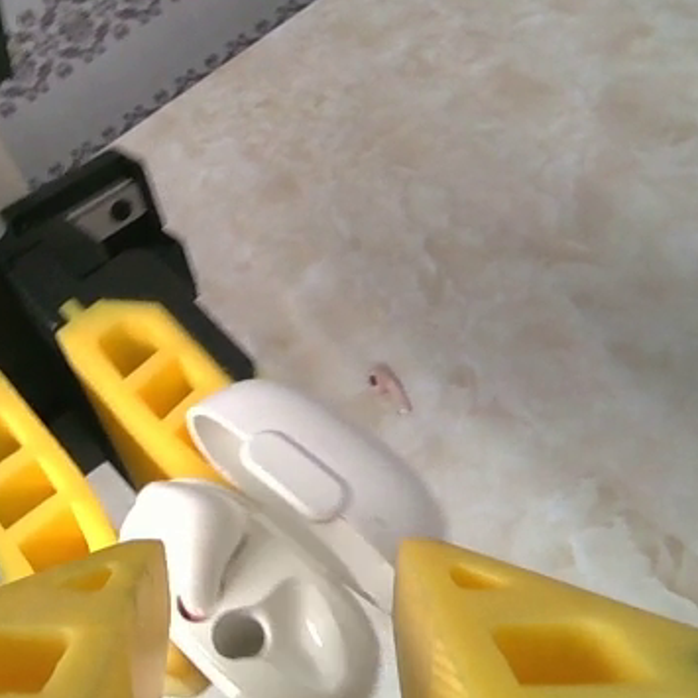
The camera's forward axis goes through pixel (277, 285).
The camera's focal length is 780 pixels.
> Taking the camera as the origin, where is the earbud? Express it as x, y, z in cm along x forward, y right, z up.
(11.0, -1.2, -3.3)
